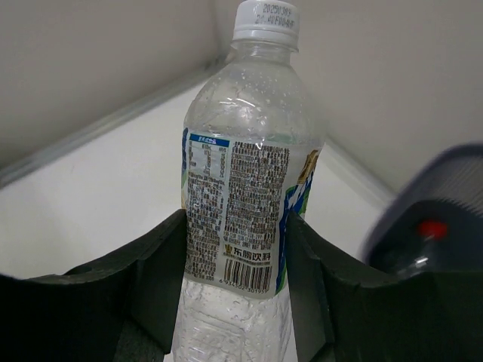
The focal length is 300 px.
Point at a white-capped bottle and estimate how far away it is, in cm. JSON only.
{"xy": [253, 135], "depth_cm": 12.2}
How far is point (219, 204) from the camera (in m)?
0.127
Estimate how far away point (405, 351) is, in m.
0.038
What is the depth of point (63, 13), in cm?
57.8
